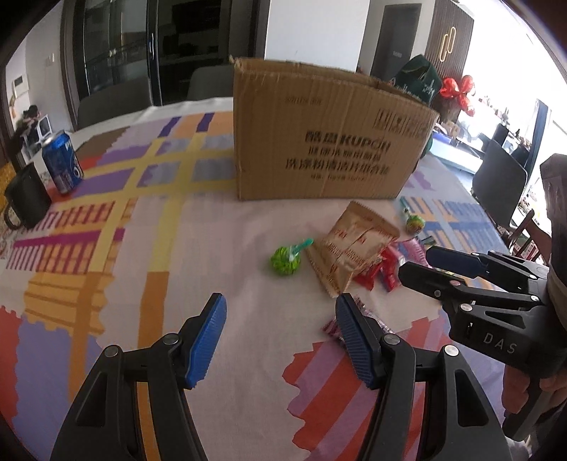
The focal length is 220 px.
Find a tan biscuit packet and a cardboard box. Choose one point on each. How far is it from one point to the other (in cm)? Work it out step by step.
Tan biscuit packet: pixel (357, 239), depth ≈ 17.8 cm
Cardboard box: pixel (315, 132), depth ≈ 18.7 cm
Gap in the image plane ≈ 10.7 cm
Depth gap = 18.7 − 17.8 = 0.9 cm
Total distance = √(gap in the image plane² + depth gap²) = √(10.7² + 0.9²) = 10.7 cm
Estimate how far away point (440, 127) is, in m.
1.693
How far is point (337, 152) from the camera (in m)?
0.210
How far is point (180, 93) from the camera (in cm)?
238.6
